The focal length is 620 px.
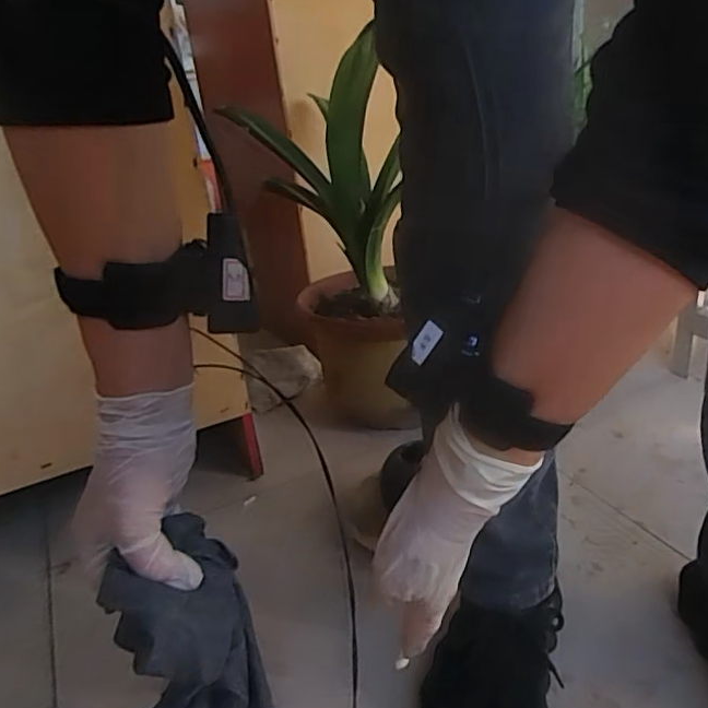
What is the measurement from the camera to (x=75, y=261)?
35.0 centimetres

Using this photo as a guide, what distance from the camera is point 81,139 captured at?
31.8cm

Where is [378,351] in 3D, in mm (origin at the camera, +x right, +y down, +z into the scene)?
(40, -5, 930)

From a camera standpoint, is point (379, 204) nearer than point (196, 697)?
No

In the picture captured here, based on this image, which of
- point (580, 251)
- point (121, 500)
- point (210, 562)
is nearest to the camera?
point (580, 251)

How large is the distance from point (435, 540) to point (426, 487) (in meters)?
0.030

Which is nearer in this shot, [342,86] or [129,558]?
[129,558]

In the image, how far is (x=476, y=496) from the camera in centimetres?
33.7

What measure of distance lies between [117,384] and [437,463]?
185 millimetres

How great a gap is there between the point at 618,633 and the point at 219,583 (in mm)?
387

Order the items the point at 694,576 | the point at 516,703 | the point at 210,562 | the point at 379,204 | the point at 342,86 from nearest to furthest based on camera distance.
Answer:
the point at 210,562, the point at 516,703, the point at 694,576, the point at 342,86, the point at 379,204

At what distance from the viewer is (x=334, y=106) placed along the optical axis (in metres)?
0.714

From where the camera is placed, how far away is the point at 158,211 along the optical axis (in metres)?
0.350

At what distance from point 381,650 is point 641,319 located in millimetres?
395

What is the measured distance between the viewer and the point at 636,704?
0.489 meters

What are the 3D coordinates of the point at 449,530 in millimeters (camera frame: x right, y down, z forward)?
(55, 100, 349)

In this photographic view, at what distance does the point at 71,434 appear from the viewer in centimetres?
73.2

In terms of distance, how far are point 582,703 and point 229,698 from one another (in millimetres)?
289

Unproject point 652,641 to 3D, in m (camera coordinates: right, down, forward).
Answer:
(0.273, 0.262, 0.537)

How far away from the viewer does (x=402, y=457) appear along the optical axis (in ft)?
2.324

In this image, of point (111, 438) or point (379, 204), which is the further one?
point (379, 204)

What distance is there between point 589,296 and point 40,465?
66.1 cm

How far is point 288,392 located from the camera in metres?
1.068
